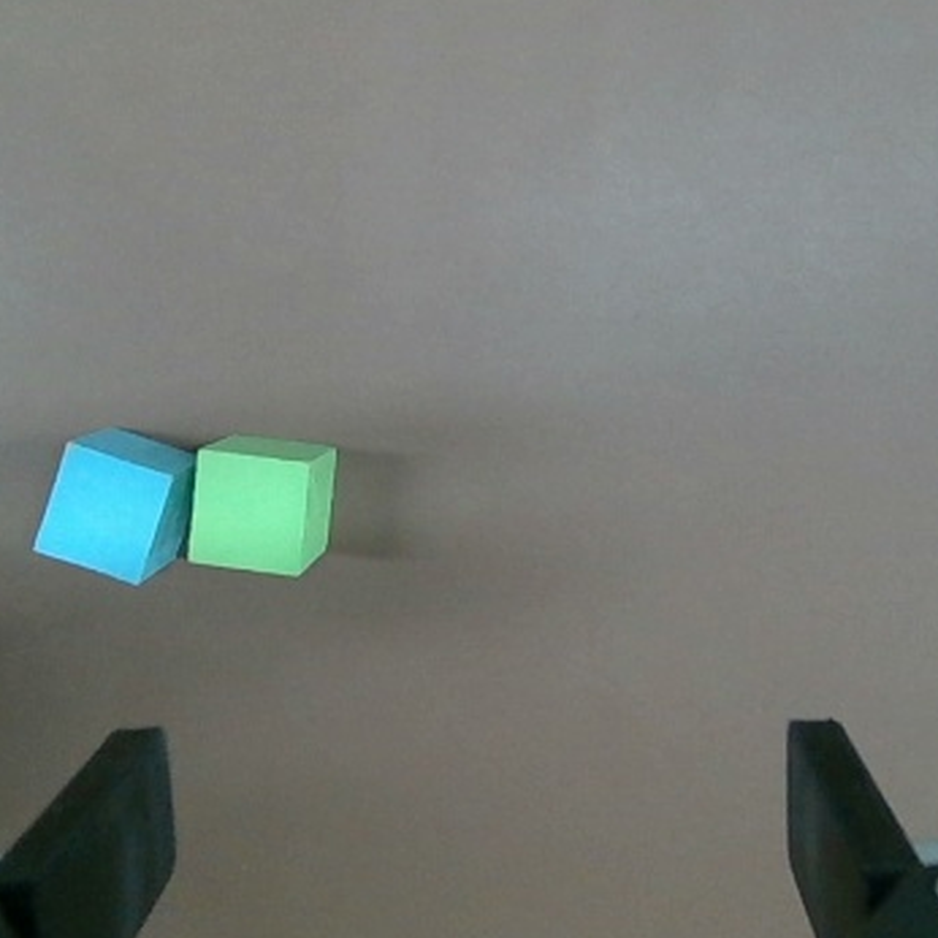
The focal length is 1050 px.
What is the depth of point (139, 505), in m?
0.543
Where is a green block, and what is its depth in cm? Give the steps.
Location: (264, 489)
Endpoints: (193, 498), (328, 512)
Size in pixels = sqrt((328 - 193)**2 + (512 - 498)**2) = 136 px
Real size ~ 7.0 cm
Distance = focal length * real size / size in pixels = 1050 * 7.0 / 136 = 54.0 cm
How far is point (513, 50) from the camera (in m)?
0.590
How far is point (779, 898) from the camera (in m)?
0.615
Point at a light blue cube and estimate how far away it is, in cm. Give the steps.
Location: (120, 494)
Endpoints: (99, 569), (143, 438)
Size in pixels = sqrt((143 - 99)**2 + (569 - 438)**2) = 138 px
Real size ~ 7.3 cm
Distance = focal length * real size / size in pixels = 1050 * 7.3 / 138 = 55.5 cm
